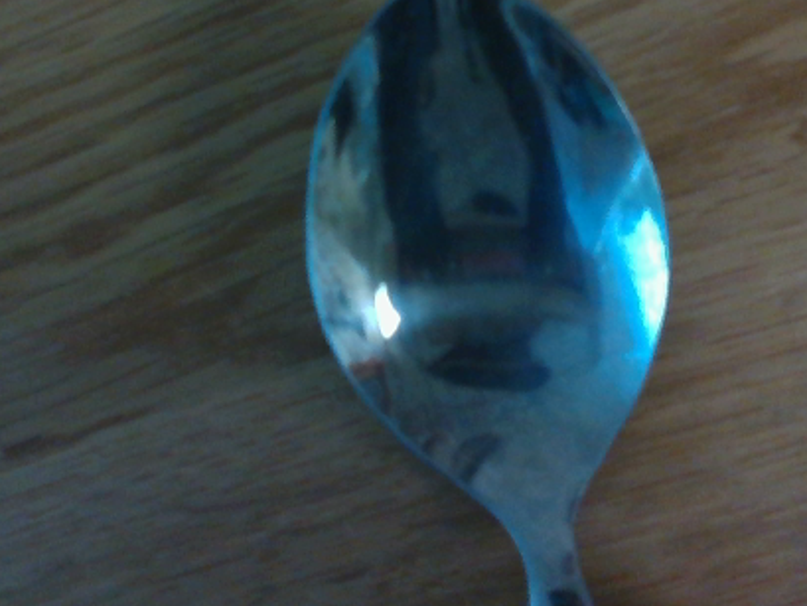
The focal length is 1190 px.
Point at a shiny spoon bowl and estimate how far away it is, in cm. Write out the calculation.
Position in the image: (488, 245)
Endpoints: (316, 301), (665, 301)
Apparent span = 665 - 316 = 349 px
Physical span ~ 4.0 cm
Depth = focal length * physical span / apparent span = 1190 * 4.0 / 349 = 13.6 cm
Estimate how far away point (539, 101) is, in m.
0.132
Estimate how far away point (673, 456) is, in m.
0.148
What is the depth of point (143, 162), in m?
0.155
